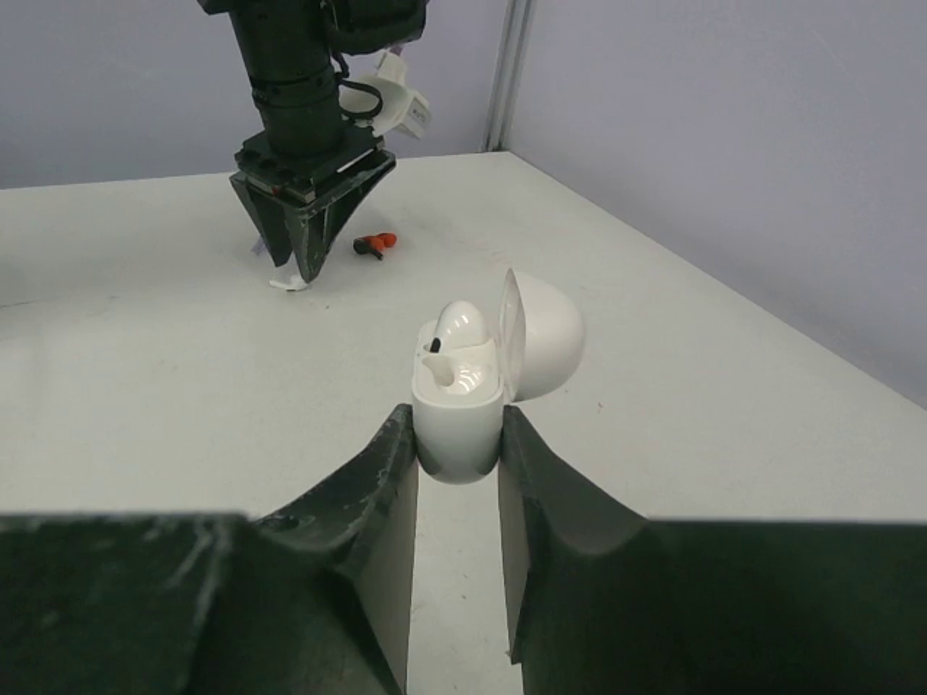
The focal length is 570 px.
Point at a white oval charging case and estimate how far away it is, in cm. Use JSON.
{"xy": [471, 369], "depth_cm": 13.0}
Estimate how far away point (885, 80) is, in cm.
49.6
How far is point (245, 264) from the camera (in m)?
0.50
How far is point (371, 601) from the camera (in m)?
0.07
